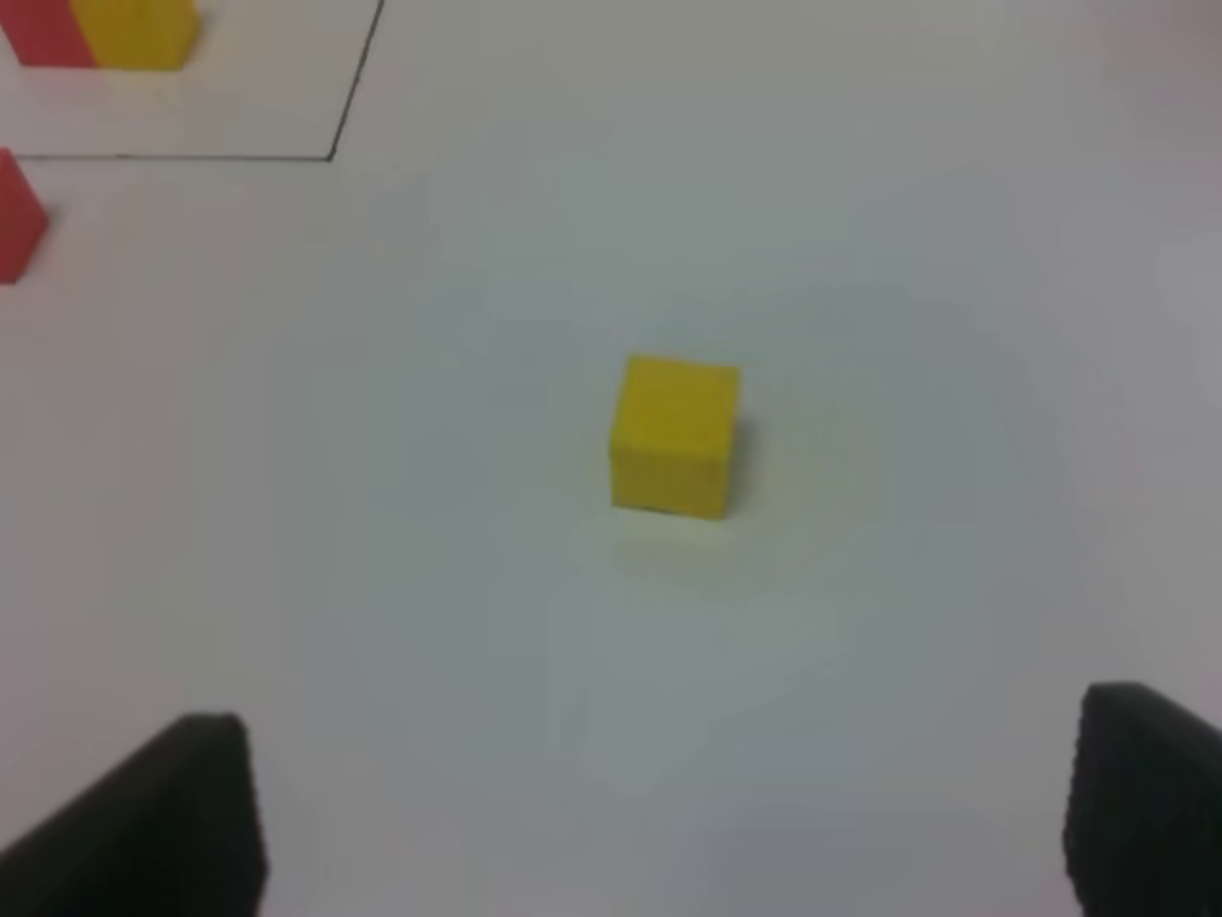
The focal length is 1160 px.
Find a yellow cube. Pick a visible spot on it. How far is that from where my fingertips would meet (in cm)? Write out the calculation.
Where the fingertips would meet: pixel (639, 749), depth ≈ 12.0 cm
Yellow cube: pixel (673, 438), depth ≈ 38.8 cm
Forward = object depth - fingertip depth = 38.8 - 12.0 = 26.8 cm
Right of the fingertips ≈ 1.7 cm
Down from the fingertips ≈ -3.7 cm
Straight-line distance = √(forward² + right² + down²) = √(26.8² + 1.7² + (-3.7)²) = 27.1 cm
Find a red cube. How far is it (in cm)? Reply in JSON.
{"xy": [23, 218], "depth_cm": 49.4}
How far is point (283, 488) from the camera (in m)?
0.427
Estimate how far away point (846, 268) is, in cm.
49.2
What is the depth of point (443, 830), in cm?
35.0
